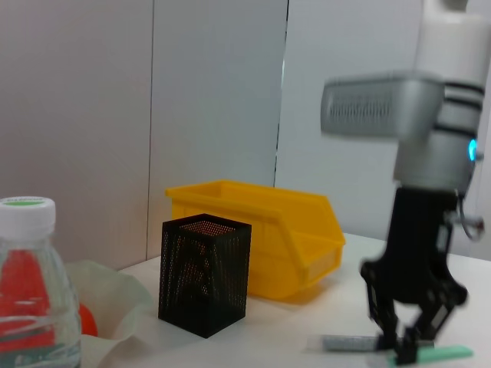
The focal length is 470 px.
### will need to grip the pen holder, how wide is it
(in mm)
97

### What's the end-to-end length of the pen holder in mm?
139

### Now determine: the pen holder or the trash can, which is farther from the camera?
trash can

